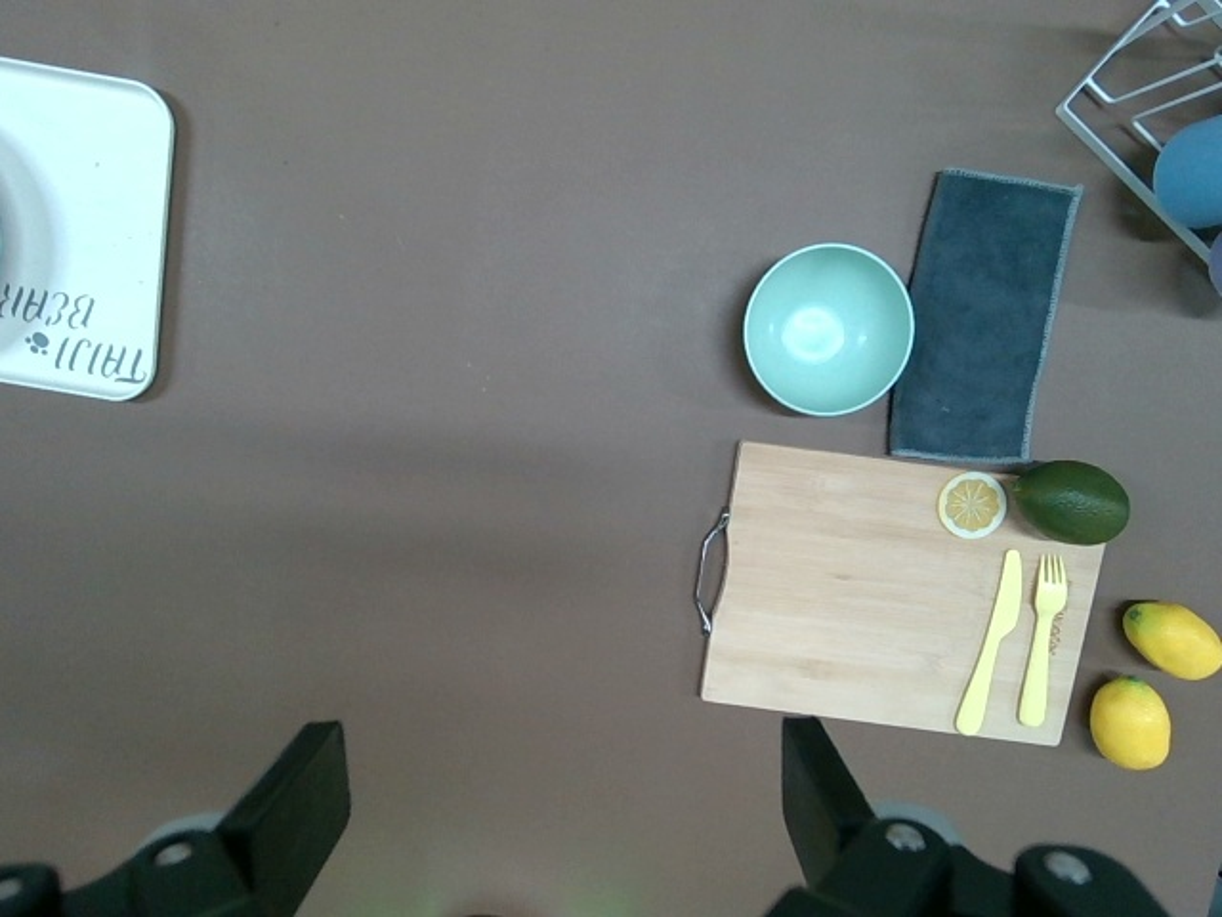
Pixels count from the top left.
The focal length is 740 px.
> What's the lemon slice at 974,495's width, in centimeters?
~5.7 centimeters
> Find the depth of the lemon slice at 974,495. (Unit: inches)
~24.7 inches
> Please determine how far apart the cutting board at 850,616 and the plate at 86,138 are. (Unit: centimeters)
~76.5 centimeters
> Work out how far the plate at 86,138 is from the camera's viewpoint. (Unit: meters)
~0.612 meters
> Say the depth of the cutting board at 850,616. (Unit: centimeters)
~64.6 centimeters
